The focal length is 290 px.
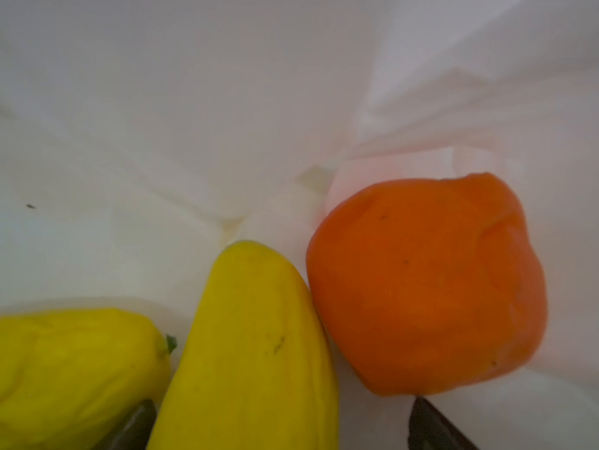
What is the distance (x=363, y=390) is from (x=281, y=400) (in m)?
0.055

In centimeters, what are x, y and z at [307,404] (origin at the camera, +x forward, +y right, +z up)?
(8.0, 0.2, -4.8)

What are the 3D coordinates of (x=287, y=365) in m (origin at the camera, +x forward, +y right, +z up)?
(0.083, -0.004, -0.039)

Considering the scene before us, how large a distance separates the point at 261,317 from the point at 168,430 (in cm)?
3.7

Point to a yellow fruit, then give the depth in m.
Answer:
[249,333], 0.085 m

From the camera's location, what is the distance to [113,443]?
67mm

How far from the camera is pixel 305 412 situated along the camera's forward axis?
7.8 centimetres

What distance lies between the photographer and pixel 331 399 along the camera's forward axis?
90mm

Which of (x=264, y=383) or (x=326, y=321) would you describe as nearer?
(x=264, y=383)

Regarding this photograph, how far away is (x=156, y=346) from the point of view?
4.13 inches

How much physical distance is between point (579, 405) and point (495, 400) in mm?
35

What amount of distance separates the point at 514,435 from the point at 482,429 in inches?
0.49

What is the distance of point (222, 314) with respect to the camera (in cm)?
9.0

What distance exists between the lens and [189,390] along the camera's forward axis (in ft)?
0.249

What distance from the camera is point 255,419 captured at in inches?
2.83

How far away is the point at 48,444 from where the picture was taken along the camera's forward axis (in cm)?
8.1

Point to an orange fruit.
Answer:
(425,288)

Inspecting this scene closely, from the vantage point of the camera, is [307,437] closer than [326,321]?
Yes
